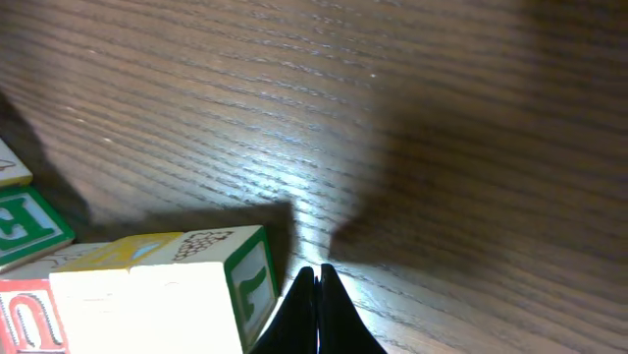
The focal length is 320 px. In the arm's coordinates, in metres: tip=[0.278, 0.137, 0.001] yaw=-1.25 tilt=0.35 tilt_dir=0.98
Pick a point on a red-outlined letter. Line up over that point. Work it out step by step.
Red-outlined letter: pixel (21, 317)
Where the gripper would land: (319, 273)
Gap right in the image ≈ -0.094 m
Gap up in the image ≈ -0.013 m
Image right, in the arm's axes = (cos(yaw), sin(yaw)) = (cos(-1.25), sin(-1.25)) = (0.315, -0.949)
Image up, in the arm's axes = (-sin(yaw), cos(yaw)) = (0.949, 0.315)
Move = gap right × image right + gap up × image up = -0.094 × (0.315, -0.949) + (-0.013) × (0.949, 0.315) = (-0.042, 0.085) m
Target = tip + move = (0.278, 0.137) + (-0.042, 0.085) = (0.236, 0.222) m
Distance to move = √((-0.042)² + 0.085²) = 0.095 m
Lined up to begin with (within 0.02 m)? 0.095 ≥ 0.02, so no
